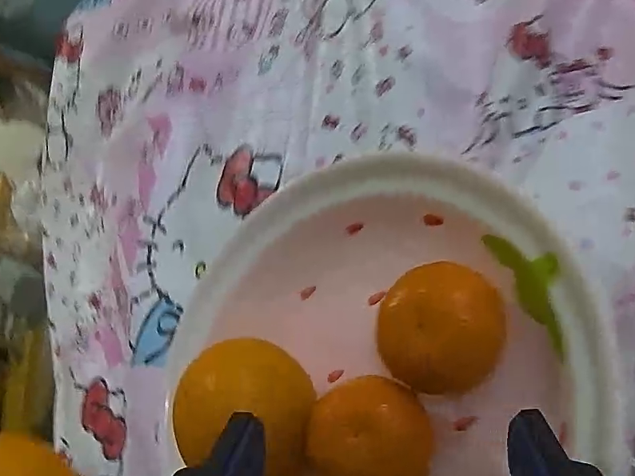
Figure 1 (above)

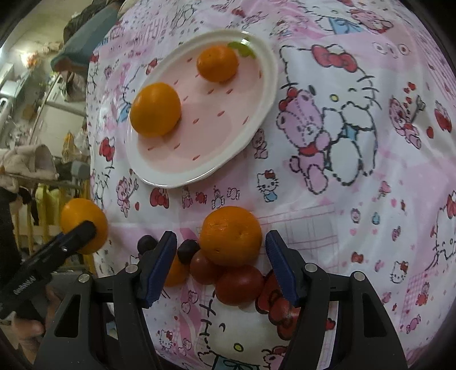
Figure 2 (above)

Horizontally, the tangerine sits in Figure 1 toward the right.
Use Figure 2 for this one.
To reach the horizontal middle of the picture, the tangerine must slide right.
